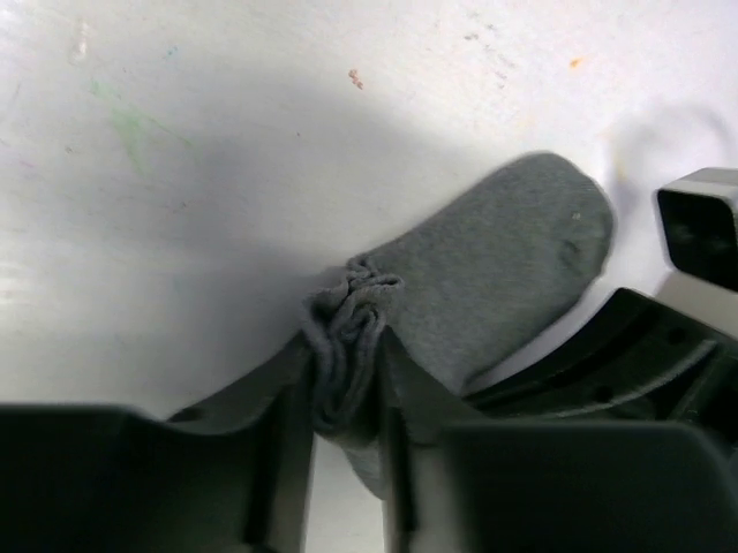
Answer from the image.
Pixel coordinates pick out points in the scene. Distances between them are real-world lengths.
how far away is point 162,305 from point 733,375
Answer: 187mm
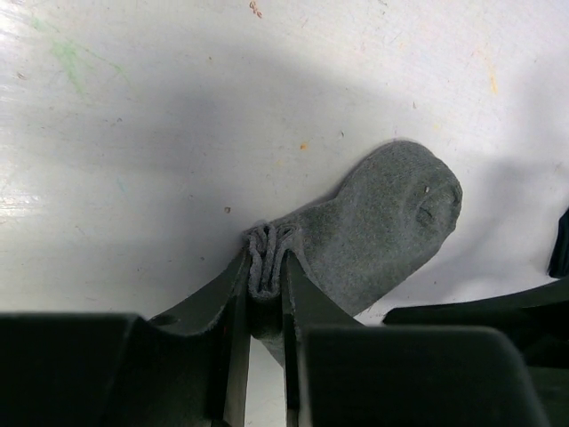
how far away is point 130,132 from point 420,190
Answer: 155mm
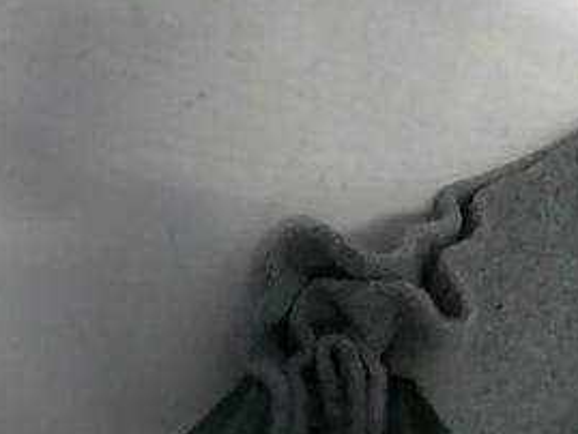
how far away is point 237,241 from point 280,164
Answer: 15mm
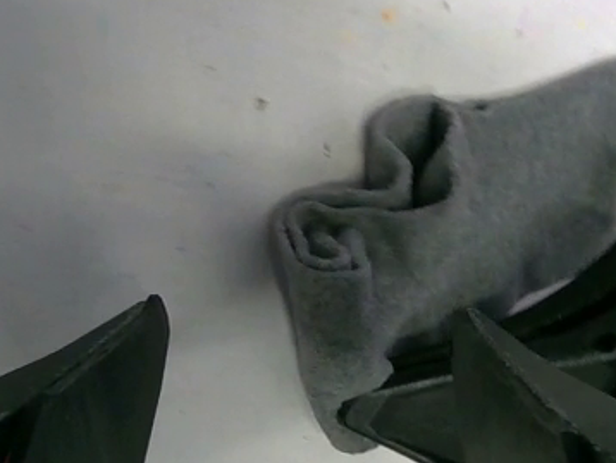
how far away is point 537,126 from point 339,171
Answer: 83mm
